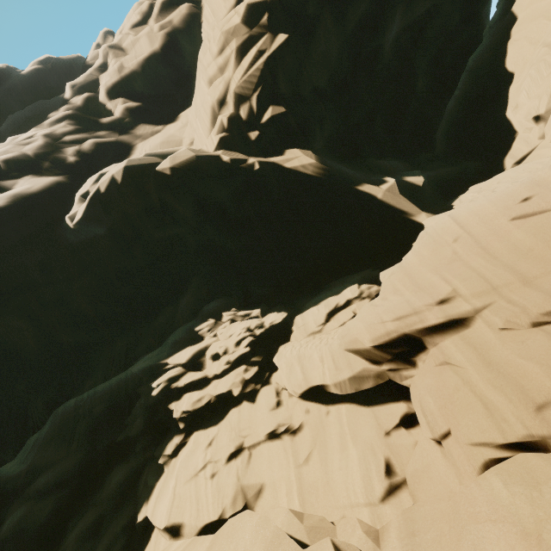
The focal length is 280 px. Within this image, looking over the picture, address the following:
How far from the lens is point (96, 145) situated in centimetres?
2980

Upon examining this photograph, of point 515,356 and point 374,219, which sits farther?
point 374,219

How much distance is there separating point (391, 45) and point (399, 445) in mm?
27909

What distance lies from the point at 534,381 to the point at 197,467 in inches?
427

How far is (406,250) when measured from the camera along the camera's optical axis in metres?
15.1

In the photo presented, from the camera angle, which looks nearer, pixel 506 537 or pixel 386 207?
pixel 506 537

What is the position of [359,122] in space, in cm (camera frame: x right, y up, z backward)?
(653, 1188, -2142)

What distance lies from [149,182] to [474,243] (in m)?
19.0

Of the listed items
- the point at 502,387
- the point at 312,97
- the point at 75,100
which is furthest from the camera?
the point at 75,100

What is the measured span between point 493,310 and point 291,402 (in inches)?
299

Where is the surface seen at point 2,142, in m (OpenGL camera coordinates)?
(-32.18, 15.66, -32.44)

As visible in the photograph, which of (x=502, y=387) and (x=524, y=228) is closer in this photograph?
(x=502, y=387)

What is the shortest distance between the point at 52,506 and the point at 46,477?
1695mm

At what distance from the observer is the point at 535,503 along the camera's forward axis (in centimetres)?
328

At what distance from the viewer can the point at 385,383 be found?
378 inches

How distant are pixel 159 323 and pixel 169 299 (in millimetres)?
2650

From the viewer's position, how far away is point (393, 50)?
22.2 m

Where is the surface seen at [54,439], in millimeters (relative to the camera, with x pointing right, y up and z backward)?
(-12963, -9627, -16172)

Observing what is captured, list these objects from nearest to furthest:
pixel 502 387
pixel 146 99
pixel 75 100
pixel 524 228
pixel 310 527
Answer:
pixel 310 527 → pixel 502 387 → pixel 524 228 → pixel 146 99 → pixel 75 100

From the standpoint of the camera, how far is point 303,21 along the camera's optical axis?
19531 mm

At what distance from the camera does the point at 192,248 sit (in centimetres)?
2127

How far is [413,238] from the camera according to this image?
1529 centimetres

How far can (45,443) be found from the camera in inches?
640
